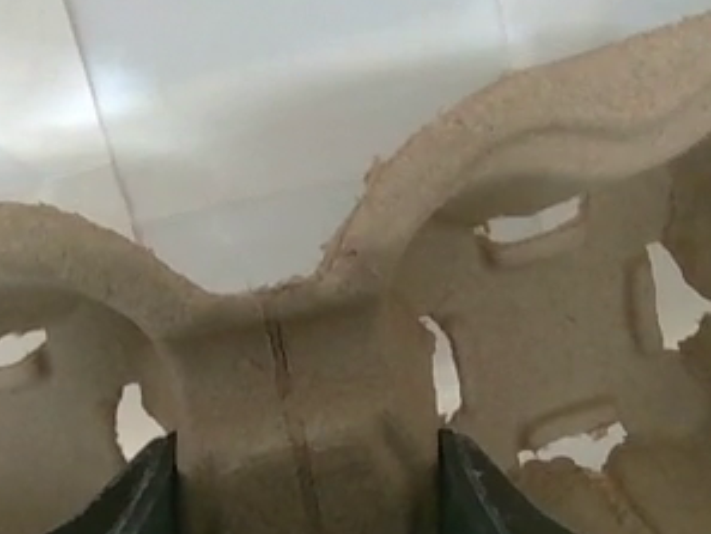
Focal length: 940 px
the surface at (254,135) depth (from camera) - 22.0 cm.
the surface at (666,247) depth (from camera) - 15.8 cm.
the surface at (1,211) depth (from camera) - 11.5 cm.
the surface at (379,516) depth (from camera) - 12.3 cm.
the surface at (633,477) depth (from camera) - 16.0 cm.
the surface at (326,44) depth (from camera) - 21.3 cm.
